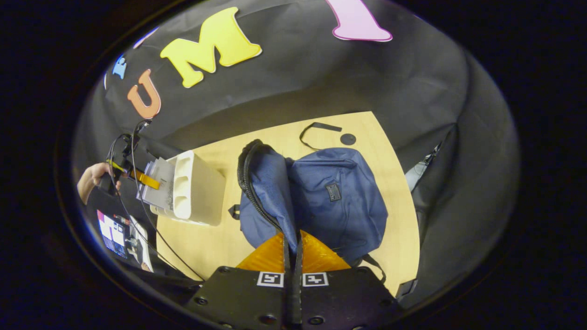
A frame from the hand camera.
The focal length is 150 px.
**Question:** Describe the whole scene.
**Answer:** A navy backpack lies open on a light wooden table, with a white container with compartments to its left. The gripper's orange fingers are at the bottom, touching or close to the bag. Dark fabric surrounds the table, with large colourful letters on it, and part of a person's hand shows at the left.

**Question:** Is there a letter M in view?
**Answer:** Yes, a yellow one.

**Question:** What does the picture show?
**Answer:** A wide-angle view from a gripper with orange fingers over a blue backpack on a wooden table.

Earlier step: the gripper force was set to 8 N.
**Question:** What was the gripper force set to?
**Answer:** The gripper force was set to 8 N.

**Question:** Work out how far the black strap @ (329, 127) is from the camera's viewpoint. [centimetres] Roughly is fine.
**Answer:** 54 cm.

